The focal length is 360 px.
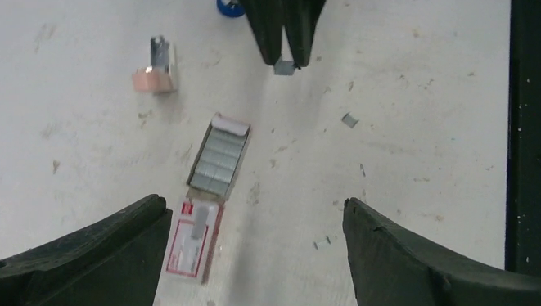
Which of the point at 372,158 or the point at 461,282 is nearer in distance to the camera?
the point at 461,282

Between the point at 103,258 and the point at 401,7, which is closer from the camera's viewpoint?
the point at 103,258

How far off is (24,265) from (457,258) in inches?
3.88

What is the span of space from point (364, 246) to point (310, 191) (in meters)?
0.213

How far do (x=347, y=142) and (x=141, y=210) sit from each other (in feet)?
0.832

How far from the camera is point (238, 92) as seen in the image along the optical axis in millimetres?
361

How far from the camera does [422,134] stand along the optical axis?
344mm

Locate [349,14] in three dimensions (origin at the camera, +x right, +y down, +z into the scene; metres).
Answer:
(0.086, -0.152, 0.392)

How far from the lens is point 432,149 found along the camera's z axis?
339 millimetres

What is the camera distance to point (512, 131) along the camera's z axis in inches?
13.65

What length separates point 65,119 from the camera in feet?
1.158

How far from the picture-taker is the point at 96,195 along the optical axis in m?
0.326

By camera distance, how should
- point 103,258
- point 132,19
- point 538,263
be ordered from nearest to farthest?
1. point 103,258
2. point 538,263
3. point 132,19

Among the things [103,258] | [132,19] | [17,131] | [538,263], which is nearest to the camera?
[103,258]

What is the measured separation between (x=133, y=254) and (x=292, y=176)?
0.759ft

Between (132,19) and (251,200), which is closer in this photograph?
(251,200)

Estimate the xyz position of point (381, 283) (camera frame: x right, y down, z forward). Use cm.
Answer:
(3.0, 3.5, 9.5)

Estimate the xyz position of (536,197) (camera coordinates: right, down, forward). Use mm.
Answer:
(243, 41, 322)

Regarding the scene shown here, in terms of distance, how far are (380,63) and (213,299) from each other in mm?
282

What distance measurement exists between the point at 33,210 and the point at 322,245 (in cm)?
26.8

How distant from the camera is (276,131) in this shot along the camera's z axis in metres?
0.347

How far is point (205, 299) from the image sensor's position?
0.295 meters

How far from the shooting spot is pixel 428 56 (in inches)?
14.69
